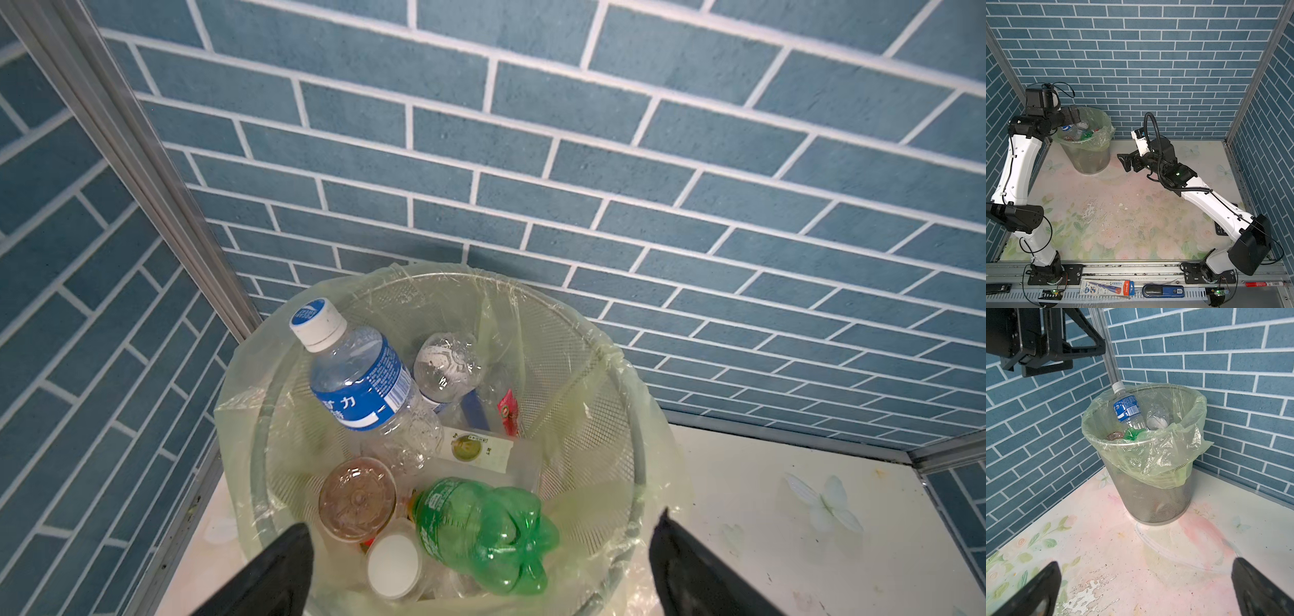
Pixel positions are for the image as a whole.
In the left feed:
### Quick one: is the blue label @ 366,384 leftward of the tool tip? Format: JSON
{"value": true}

### Given the gripper's current pointing direction, how far ahead of the fingertips is the blue label @ 366,384 in cm? Format: JSON
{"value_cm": 14.8}

